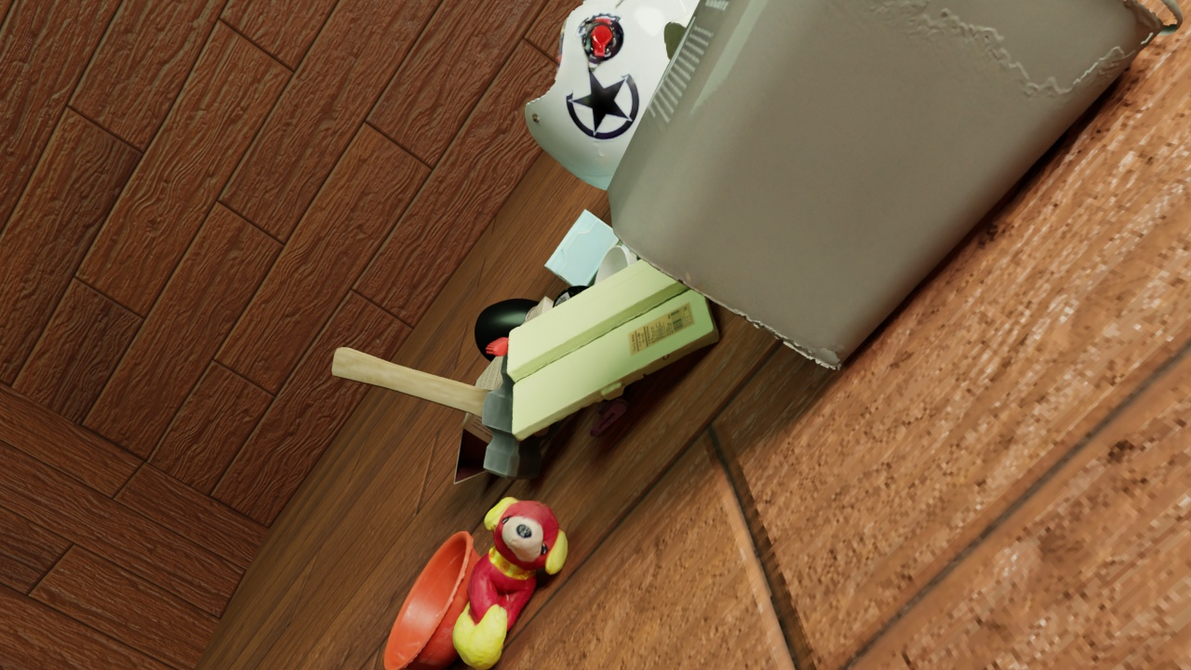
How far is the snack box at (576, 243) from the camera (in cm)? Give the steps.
Opposite edges: (605, 223), (563, 281)
Actual size ≈ 8.1 cm
Size in the image = √((605 - 563)² + (281 - 223)²) = 72 px
Focal length ≈ 850 px
Distance from the camera = focal length × actual size / size in the image = 850 × 8.1 / 72 = 95.6 cm
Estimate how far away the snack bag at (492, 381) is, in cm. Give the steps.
Opposite edges: (515, 299), (498, 475)
Actual size ≈ 19.4 cm
Size in the image = √((515 - 498)² + (475 - 299)²) = 177 px
Distance from the camera = focal length × actual size / size in the image = 850 × 19.4 / 177 = 93.2 cm
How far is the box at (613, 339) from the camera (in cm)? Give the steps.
Opposite edges: (512, 407), (705, 298)
Actual size ≈ 18.4 cm
Size in the image = √((705 - 512)² + (407 - 298)²) = 222 px
Distance from the camera = focal length × actual size / size in the image = 850 × 18.4 / 222 = 70.5 cm
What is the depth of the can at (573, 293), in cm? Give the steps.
Opposite edges: (572, 285), (616, 412)
Actual size ≈ 12.4 cm
Size in the image = √((616 - 572)² + (412 - 285)²) = 134 px
Distance from the camera = focal length × actual size / size in the image = 850 × 12.4 / 134 = 78.7 cm
